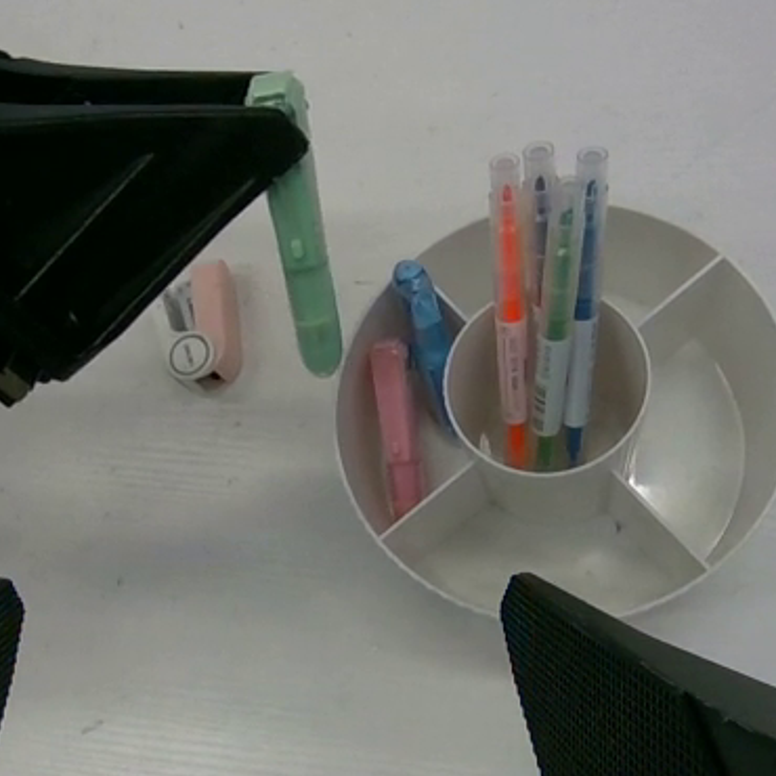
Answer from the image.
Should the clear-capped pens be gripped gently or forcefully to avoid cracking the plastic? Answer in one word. Gently
Is the tool tip left of the organizer near (745,353)? yep
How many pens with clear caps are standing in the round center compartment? There are four pens standing in the center compartment.
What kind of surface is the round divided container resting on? A white tabletop
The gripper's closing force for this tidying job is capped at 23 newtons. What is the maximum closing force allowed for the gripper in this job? 23 newtons
